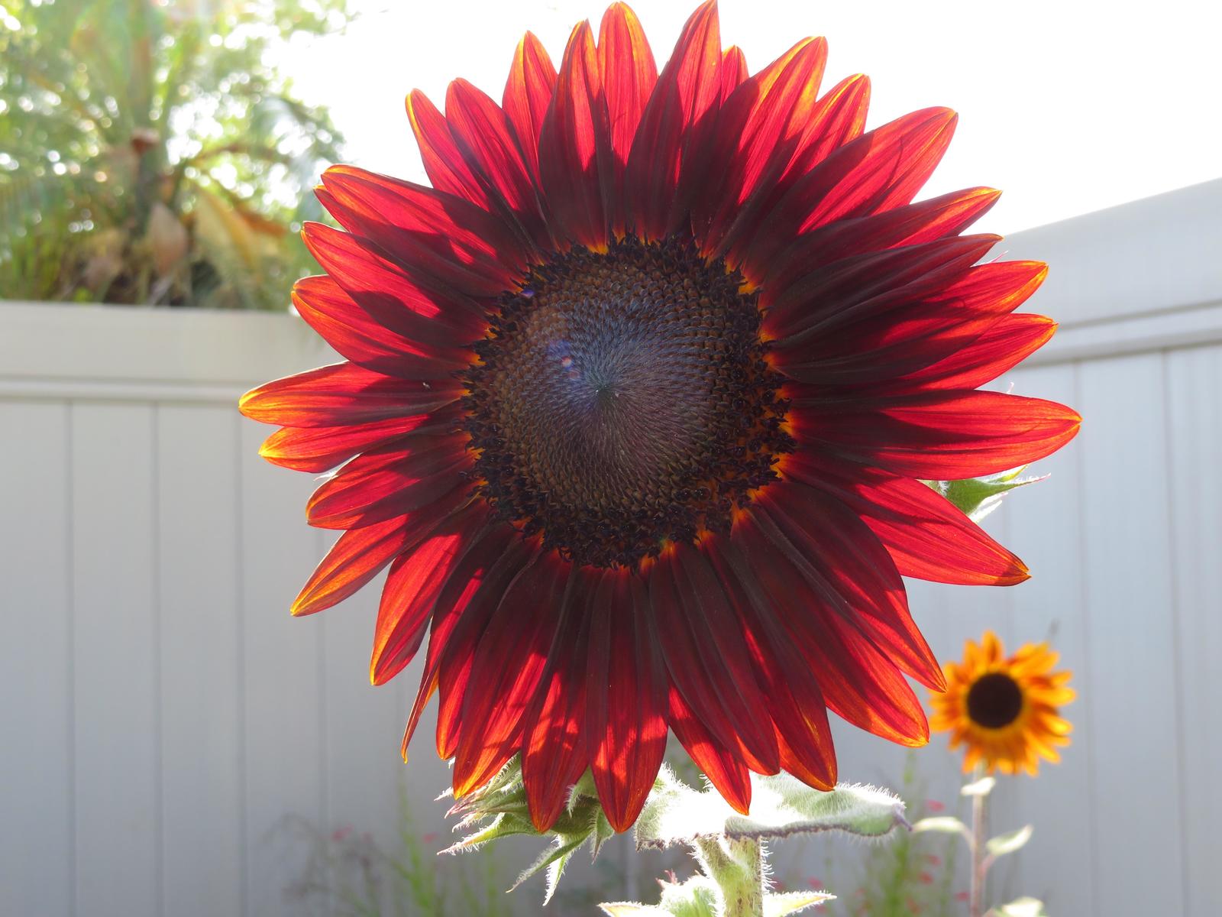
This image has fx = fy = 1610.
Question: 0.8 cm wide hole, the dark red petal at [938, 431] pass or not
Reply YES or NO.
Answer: NO

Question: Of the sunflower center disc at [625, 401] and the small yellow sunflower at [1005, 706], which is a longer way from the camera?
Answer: the small yellow sunflower

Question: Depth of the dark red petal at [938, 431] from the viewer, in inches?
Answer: 13.9 in

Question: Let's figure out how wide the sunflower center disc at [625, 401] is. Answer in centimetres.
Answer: 7.8 cm

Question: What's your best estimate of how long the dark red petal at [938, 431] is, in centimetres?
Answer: 6.2 cm

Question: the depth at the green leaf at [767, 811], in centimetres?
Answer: 37.4 cm

